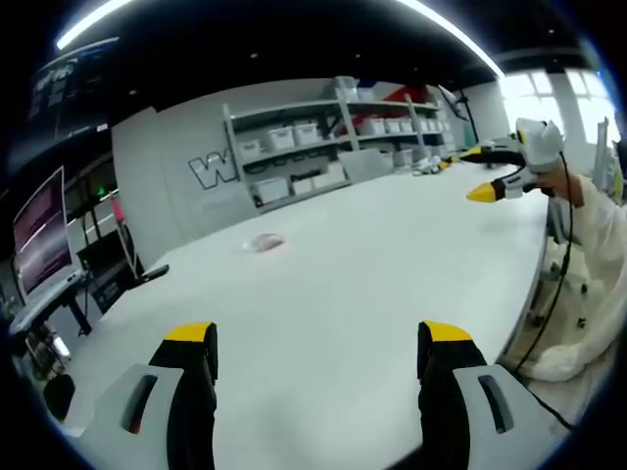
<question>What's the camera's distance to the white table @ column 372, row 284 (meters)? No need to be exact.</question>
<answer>0.23 meters</answer>
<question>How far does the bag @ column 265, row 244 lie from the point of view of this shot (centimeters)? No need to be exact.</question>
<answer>48 centimeters</answer>
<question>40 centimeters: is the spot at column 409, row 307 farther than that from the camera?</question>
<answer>nope</answer>
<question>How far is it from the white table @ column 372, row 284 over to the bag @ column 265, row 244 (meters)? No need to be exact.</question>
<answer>0.32 meters</answer>
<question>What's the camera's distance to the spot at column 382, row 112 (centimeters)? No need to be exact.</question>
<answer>314 centimeters</answer>
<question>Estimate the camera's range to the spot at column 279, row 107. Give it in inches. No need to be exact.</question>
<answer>83 inches</answer>
